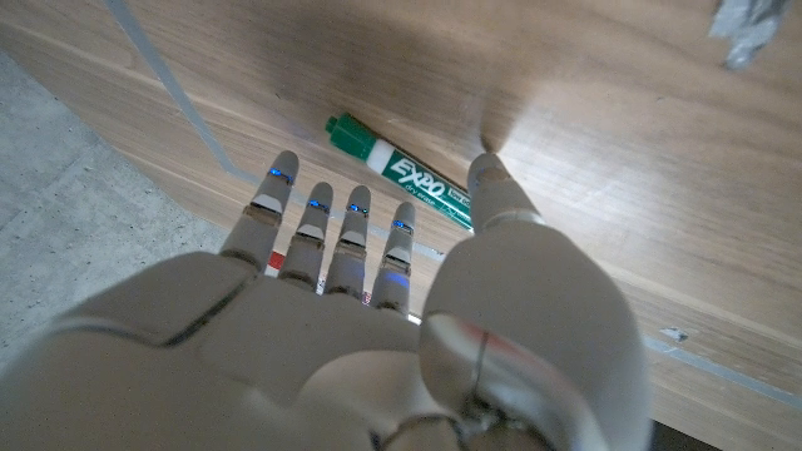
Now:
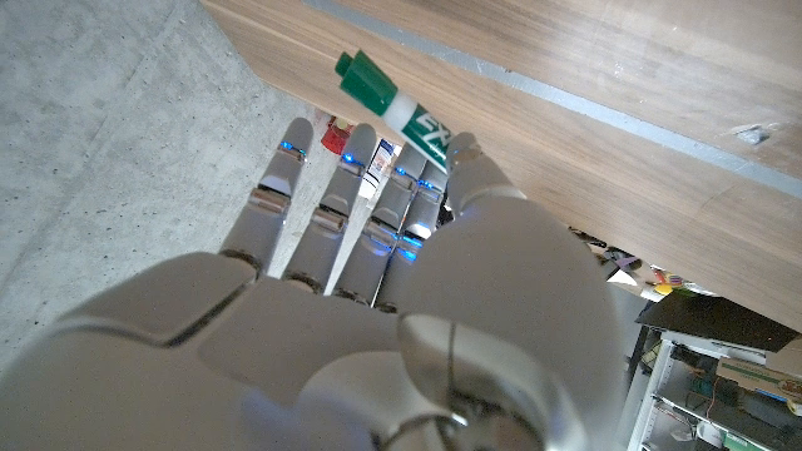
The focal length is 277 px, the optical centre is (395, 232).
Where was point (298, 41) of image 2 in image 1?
[226, 195]
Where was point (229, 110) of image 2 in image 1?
[143, 246]
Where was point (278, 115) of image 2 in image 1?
[209, 240]
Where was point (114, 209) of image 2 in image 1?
out of view
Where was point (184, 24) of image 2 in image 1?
[91, 170]
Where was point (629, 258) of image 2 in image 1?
hidden
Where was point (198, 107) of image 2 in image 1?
[98, 250]
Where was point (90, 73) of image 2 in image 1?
out of view
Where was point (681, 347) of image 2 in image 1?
hidden
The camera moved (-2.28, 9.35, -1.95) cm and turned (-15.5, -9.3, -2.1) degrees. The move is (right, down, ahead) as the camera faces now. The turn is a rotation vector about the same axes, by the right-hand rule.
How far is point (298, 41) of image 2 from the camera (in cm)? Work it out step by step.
In image 1: (226, 195)
Lens distortion: small, but non-square pixels can throw off triangulation
Depth: about 38.4 cm
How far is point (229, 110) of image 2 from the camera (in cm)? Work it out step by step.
In image 1: (143, 246)
Lens distortion: small, but non-square pixels can throw off triangulation
Depth: about 55.0 cm
